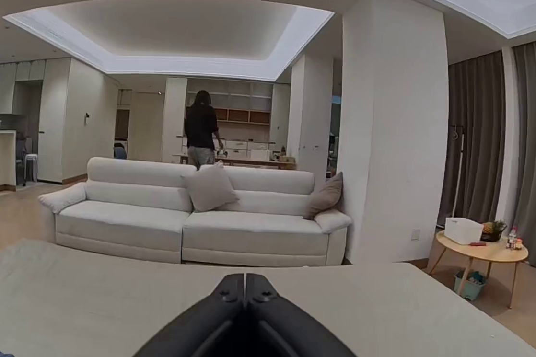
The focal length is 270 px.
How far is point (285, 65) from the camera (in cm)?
470.8
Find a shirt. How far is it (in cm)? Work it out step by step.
Location: (199, 118)
Opposite edges: (201, 105), (201, 147)
Span in pixels = 147 - 105 = 42 px
Real span ≈ 56.2 cm
Depth = focal length · real span / span in pixels = 270 · 56.2 / 42 = 361.3 cm
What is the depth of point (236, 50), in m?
4.74
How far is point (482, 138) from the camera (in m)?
2.57
